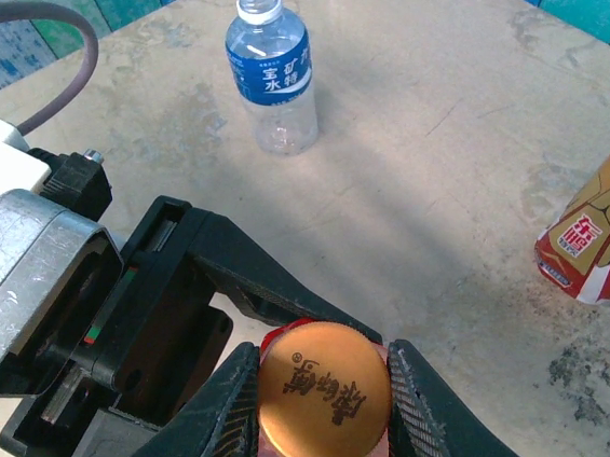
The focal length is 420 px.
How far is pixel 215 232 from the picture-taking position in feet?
0.53

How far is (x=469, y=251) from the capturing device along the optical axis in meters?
0.34

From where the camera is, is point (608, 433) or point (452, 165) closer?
point (608, 433)

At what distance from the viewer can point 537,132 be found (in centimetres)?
39.0

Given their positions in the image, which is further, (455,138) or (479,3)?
(479,3)

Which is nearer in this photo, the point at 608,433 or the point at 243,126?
the point at 608,433

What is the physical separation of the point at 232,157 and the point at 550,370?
12.51 inches

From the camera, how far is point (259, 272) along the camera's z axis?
0.16 meters

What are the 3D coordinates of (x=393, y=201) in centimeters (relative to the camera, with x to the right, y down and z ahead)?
(7.8, -2.4, 37.0)

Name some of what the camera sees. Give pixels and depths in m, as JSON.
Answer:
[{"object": "orange cap", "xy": [323, 389], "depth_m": 0.087}]

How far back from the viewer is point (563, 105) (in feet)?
1.32

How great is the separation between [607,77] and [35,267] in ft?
1.68

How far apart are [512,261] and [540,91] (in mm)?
197

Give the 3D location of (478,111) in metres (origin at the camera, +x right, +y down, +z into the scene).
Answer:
(0.172, -0.116, 0.409)

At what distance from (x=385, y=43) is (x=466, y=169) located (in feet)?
0.61

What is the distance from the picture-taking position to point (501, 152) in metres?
0.38

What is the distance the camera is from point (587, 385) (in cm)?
28.5

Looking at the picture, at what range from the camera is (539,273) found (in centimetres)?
32.5
